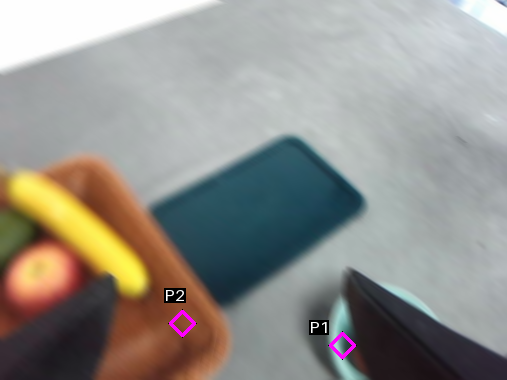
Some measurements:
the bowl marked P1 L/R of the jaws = right
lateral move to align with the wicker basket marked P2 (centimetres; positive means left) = 5
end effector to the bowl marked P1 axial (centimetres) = 24
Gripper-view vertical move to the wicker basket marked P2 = down
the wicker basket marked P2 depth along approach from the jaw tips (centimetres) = 23
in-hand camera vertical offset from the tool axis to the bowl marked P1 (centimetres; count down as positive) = 24
